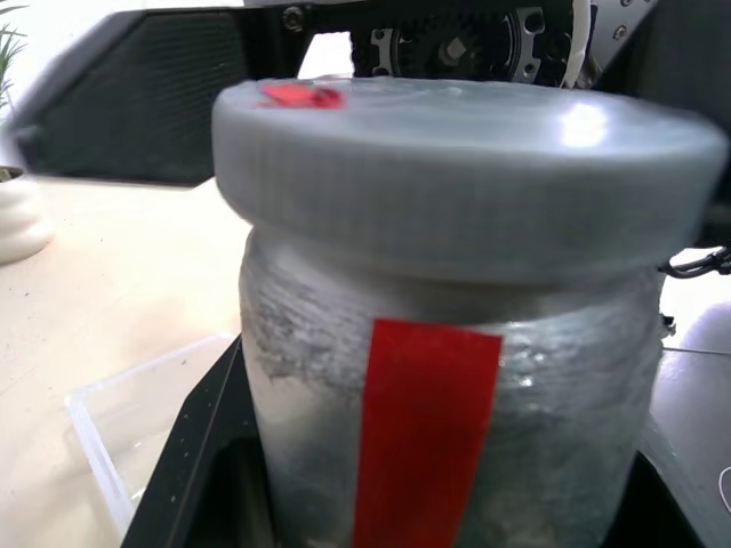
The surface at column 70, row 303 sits 37.1 cm from the camera.
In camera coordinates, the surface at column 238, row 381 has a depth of 6.9 cm.
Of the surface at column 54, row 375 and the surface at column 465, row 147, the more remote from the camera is the surface at column 54, row 375.
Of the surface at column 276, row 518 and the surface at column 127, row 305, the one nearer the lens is the surface at column 276, row 518.
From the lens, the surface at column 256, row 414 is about 6.3 cm away.
